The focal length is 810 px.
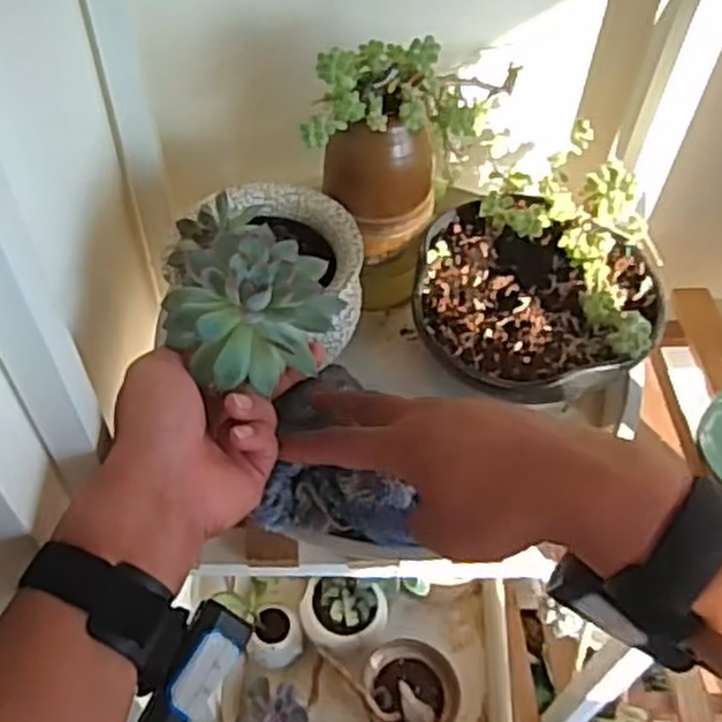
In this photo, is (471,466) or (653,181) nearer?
(471,466)

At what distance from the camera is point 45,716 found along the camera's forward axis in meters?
0.344

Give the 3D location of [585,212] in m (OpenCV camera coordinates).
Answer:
(0.158, -0.109, 0.606)

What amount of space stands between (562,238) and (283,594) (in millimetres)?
619

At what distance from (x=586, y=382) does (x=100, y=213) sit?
34.7 centimetres

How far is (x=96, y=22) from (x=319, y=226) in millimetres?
206

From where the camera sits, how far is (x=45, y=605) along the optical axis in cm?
35.8

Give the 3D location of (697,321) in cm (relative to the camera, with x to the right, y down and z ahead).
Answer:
(30.8, -4.1, 81.1)

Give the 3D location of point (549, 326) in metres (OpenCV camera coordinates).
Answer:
(0.127, -0.026, 0.586)

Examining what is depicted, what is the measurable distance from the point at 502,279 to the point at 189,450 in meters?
0.286

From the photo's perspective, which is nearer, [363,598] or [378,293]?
[378,293]

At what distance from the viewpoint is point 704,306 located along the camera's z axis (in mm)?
822

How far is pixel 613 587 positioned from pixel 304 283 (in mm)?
216

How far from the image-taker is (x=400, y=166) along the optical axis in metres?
0.557

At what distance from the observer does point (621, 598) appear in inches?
15.89

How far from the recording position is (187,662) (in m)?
0.402

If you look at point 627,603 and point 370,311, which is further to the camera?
point 370,311

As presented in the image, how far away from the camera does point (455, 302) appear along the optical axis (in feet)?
1.926

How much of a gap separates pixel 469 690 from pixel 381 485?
0.652m

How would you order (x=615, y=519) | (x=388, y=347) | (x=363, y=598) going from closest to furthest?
(x=615, y=519)
(x=388, y=347)
(x=363, y=598)

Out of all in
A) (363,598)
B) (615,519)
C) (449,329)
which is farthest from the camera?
(363,598)

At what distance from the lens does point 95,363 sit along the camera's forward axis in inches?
21.53

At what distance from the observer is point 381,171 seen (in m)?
0.555
